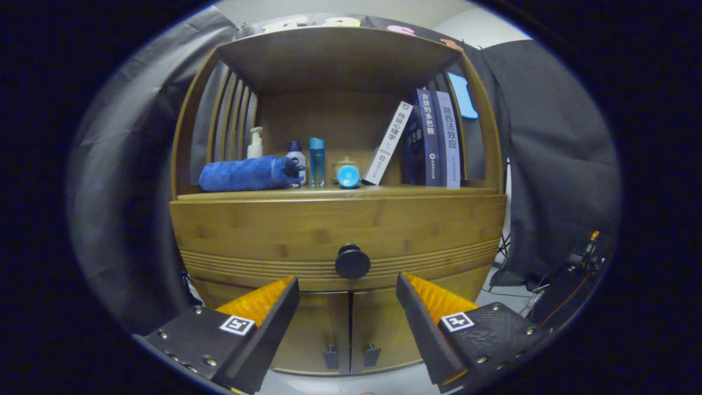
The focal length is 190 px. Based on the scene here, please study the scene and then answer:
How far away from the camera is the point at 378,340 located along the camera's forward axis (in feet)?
0.831

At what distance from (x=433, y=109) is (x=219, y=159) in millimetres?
497

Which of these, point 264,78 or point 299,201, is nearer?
point 299,201

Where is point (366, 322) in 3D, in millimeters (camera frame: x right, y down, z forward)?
(26, 232, 243)

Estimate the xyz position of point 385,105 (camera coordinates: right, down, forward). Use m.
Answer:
(0.120, -0.363, 0.577)

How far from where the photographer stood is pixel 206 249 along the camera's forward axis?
202mm

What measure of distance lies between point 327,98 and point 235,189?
473 mm

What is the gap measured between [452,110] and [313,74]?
15.35 inches

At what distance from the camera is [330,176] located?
0.564 metres

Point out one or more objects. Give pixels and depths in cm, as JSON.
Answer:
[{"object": "rolled towel", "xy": [246, 174], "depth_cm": 26.7}, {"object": "countertop", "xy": [333, 194], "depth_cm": 22.6}, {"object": "drawer", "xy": [263, 236], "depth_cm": 21.3}, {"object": "cabinet", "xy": [339, 221], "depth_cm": 22.3}, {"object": "blue cap", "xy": [348, 176], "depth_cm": 26.3}]

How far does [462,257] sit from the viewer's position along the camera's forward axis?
0.248 meters

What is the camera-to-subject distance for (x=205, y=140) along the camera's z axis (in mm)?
487

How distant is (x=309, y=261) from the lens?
0.222 meters

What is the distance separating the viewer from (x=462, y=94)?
0.673 metres

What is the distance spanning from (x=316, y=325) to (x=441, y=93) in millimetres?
584

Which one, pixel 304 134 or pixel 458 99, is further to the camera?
pixel 458 99

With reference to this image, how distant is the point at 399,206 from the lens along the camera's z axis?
8.98 inches
